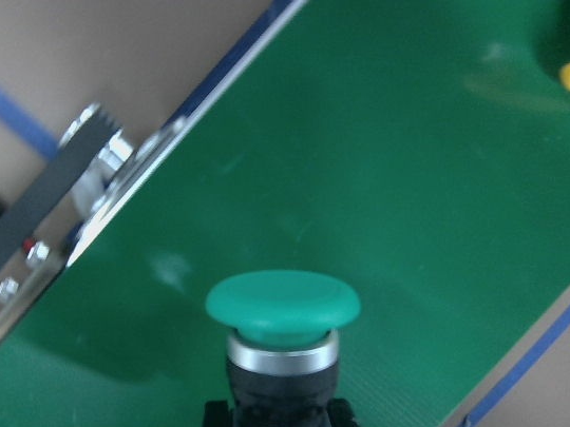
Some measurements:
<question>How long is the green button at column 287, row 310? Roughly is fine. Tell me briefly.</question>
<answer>0.04 m, roughly.</answer>
